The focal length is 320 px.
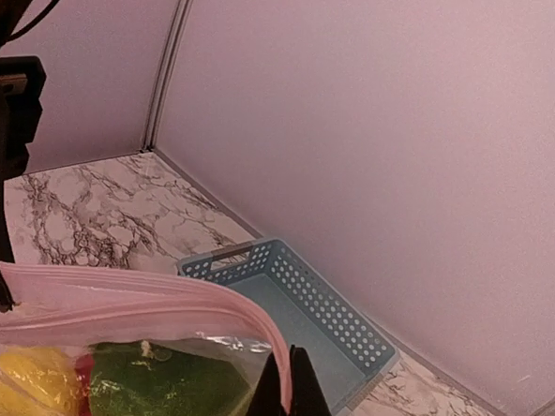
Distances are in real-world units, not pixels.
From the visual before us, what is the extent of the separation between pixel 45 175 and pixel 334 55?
650mm

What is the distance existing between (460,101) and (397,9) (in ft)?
0.620

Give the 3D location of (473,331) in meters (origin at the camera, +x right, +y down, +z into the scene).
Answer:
(0.360, 0.229, 0.490)

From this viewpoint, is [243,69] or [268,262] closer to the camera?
[268,262]

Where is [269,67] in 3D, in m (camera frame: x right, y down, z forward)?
(-0.017, -0.287, 0.620)

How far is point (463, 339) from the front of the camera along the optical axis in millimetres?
504

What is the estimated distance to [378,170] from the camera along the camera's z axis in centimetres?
54.2

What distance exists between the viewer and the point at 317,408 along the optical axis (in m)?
0.063

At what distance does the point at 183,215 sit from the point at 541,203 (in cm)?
66.8

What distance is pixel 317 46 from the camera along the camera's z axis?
0.550 meters

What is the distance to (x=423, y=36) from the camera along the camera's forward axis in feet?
1.436

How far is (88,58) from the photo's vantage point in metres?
0.609

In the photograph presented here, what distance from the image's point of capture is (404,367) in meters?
0.506

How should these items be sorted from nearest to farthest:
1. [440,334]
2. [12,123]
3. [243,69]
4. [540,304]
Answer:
[12,123] → [540,304] → [440,334] → [243,69]

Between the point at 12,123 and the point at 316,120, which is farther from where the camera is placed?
the point at 316,120

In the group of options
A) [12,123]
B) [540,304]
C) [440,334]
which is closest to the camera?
[12,123]

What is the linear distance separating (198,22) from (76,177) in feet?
1.566

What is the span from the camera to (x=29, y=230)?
45.3cm

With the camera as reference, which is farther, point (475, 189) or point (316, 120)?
point (316, 120)

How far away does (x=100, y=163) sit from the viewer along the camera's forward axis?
70.2cm

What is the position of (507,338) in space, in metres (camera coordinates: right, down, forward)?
(0.417, 0.241, 0.452)

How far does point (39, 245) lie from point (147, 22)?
0.581 m

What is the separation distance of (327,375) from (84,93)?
2.593 ft
